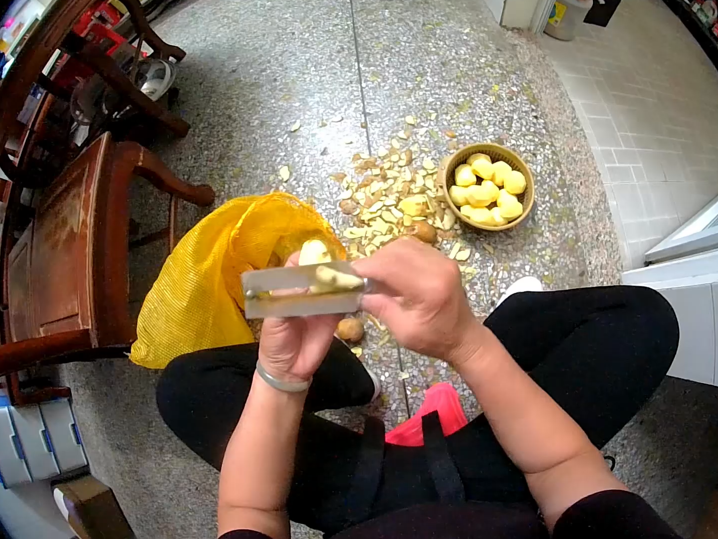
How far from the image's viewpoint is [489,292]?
0.65 meters

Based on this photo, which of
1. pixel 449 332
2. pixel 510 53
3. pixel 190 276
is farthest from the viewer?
pixel 510 53

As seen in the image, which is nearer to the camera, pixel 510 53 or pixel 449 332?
pixel 449 332

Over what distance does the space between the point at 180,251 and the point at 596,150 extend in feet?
3.60

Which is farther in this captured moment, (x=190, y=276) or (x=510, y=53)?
(x=510, y=53)

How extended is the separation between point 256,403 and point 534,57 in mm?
1145

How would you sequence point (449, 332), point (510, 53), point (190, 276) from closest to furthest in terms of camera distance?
point (449, 332), point (190, 276), point (510, 53)

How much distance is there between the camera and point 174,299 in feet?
1.56

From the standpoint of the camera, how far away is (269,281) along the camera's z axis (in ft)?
0.70

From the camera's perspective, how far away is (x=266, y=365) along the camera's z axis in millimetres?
278

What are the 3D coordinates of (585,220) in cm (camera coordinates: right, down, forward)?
(57.2, -12.8, 62.0)

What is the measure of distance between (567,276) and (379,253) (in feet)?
1.98

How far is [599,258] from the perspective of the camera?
23.69 inches

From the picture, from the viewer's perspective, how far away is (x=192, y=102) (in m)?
0.92

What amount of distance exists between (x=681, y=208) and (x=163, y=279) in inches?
57.48

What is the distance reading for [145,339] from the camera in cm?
44.0

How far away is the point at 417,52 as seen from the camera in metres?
0.77

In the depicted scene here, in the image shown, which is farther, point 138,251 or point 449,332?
point 138,251

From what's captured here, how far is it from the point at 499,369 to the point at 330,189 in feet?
2.03

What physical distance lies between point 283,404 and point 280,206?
45.8 cm

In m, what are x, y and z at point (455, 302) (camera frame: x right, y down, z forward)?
(0.073, 0.025, 0.226)

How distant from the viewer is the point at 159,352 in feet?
1.45

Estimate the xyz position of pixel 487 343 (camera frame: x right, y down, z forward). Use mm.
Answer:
(112, 66, 250)
